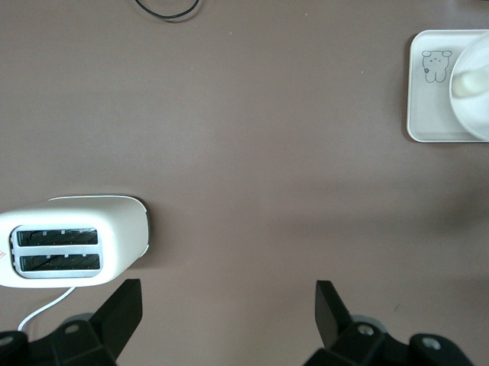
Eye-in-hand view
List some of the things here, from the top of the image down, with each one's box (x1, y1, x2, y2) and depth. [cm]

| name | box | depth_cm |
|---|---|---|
| white rectangular tray | [407, 30, 487, 143] | 60.4 |
| white toaster | [0, 195, 149, 287] | 50.5 |

